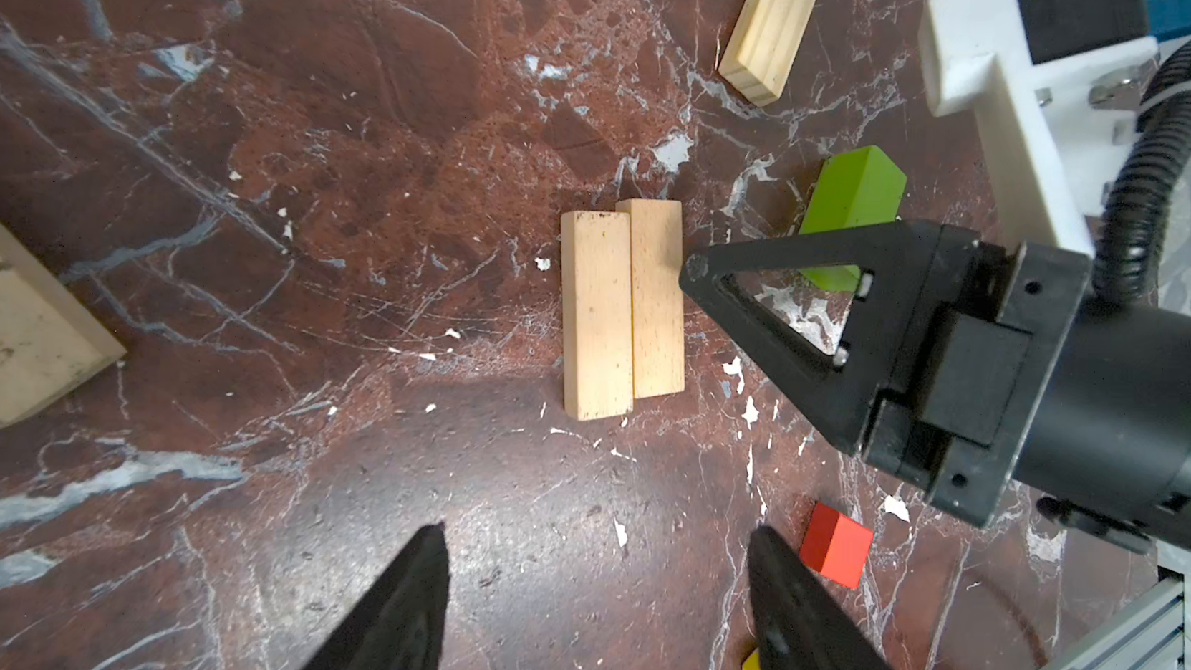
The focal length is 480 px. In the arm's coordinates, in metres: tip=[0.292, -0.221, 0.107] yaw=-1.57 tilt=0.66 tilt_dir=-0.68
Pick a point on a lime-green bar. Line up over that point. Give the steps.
Lime-green bar: at (854, 204)
Spot straight below the gripper: (483, 434)
Offset right in the image ≈ 0.168 m
Offset up in the image ≈ 0.089 m
Image right, in the arm's axes = (cos(yaw), sin(yaw)) = (cos(-1.57), sin(-1.57)) = (0.001, -1.000)
Image up, in the arm's axes = (-sin(yaw), cos(yaw)) = (1.000, 0.001)
Move = offset right · image right + offset up · image up = 0.168 · (0.001, -1.000) + 0.089 · (1.000, 0.001) = (0.089, -0.168) m
Target = tip + move = (0.292, -0.221) + (0.089, -0.168) = (0.381, -0.389) m
Length of the move = √(0.089² + (-0.168)²) = 0.190 m
Lined up before the move (within 0.02 m)? 0.190 ≥ 0.02, so no
